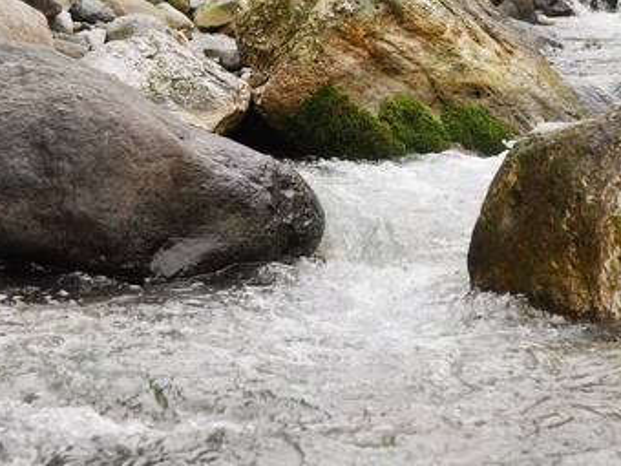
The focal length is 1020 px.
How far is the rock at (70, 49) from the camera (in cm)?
876.6
